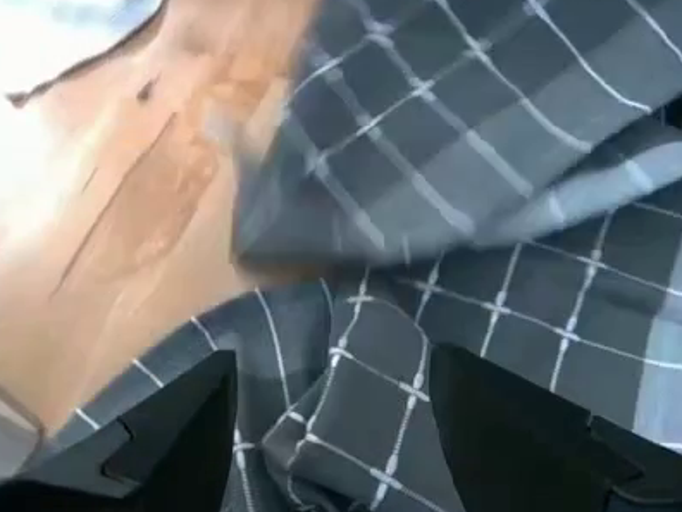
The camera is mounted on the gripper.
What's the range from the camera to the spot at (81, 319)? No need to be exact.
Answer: ~26 cm
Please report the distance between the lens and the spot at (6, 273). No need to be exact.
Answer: ~27 cm
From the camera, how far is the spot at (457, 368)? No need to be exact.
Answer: ~10 cm
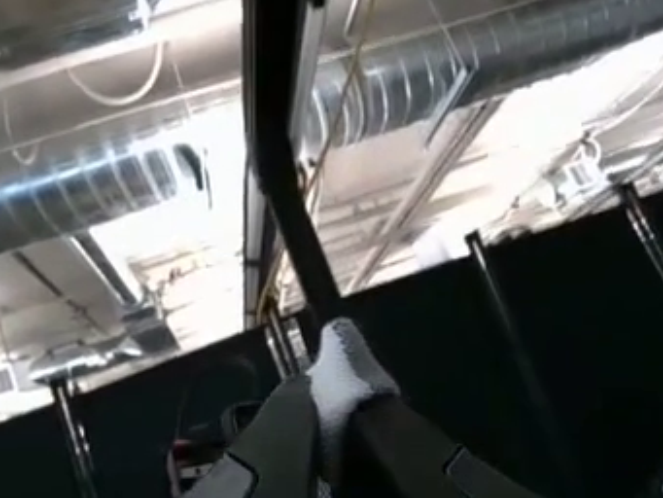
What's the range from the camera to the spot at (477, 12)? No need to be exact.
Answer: ~251 cm
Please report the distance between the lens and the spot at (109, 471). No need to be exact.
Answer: ~135 cm
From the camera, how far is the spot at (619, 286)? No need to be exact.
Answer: ~158 cm
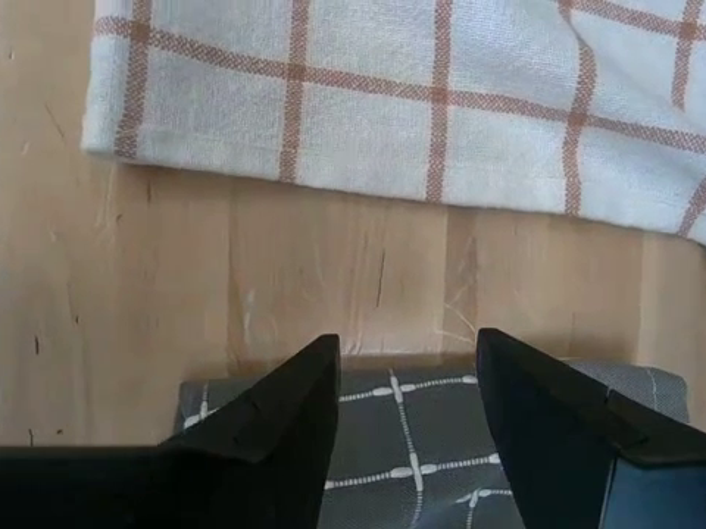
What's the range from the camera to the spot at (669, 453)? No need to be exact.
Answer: ~5 cm
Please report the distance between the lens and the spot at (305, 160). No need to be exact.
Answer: ~19 cm
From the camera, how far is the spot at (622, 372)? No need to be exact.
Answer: ~17 cm
